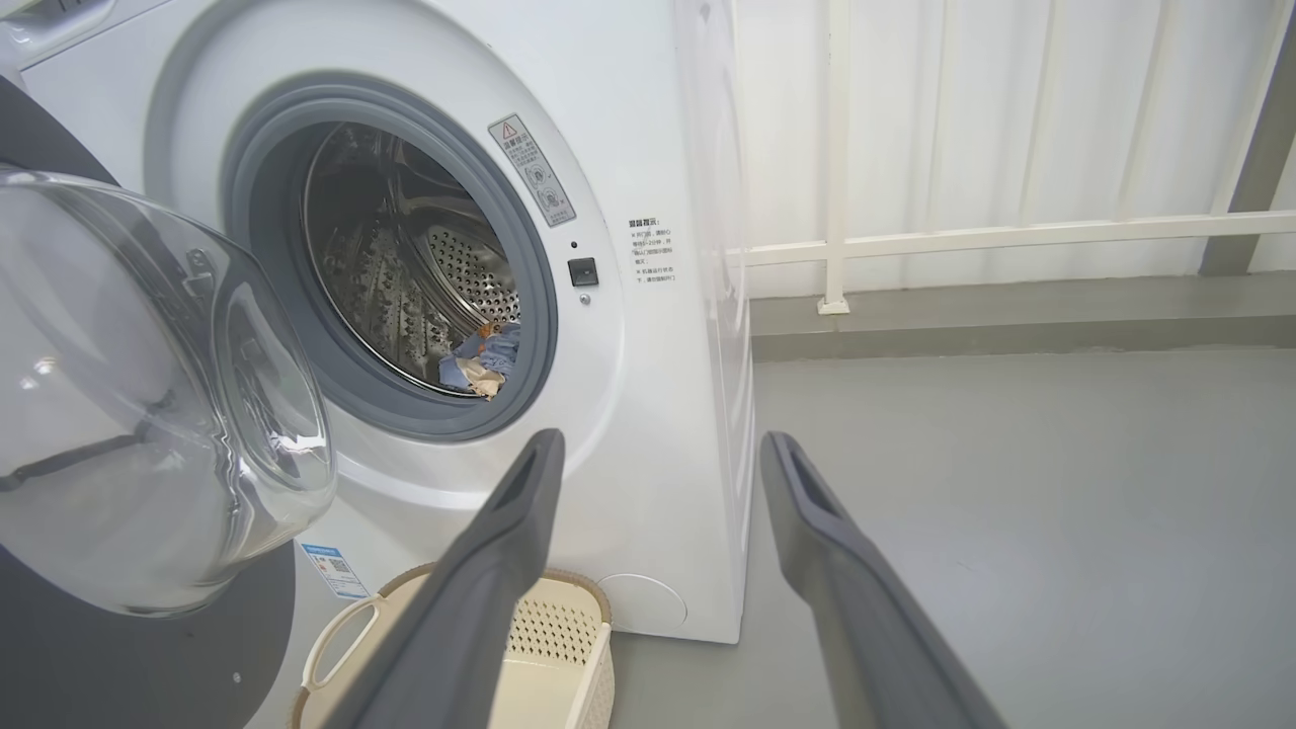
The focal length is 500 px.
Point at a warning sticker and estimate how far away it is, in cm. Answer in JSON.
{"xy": [510, 133], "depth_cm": 34.4}
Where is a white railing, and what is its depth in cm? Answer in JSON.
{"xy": [834, 249], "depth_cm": 104.5}
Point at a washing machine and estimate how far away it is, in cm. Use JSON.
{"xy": [461, 158], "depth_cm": 35.9}
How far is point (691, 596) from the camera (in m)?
0.507
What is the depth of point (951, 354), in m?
1.003
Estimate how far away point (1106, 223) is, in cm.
91.0
